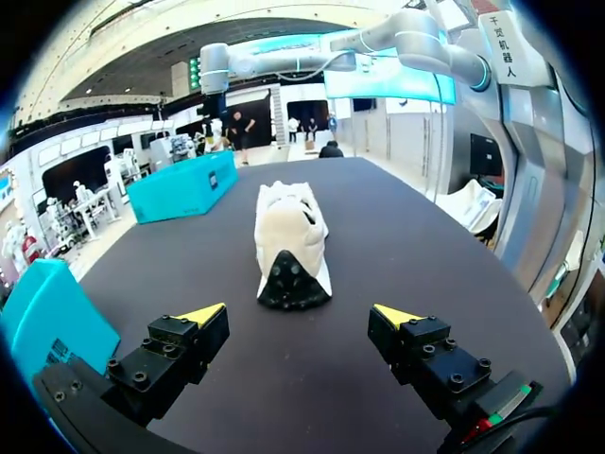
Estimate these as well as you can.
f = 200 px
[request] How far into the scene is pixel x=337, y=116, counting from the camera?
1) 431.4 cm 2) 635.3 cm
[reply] 2
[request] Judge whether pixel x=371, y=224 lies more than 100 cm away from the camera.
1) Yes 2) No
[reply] 2
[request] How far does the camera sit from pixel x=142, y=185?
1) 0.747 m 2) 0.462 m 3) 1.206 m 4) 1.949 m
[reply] 2
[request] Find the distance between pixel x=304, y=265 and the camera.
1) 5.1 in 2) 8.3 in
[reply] 2
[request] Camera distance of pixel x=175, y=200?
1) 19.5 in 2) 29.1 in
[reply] 1
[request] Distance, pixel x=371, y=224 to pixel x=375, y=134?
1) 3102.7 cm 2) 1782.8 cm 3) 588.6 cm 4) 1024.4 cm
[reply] 3
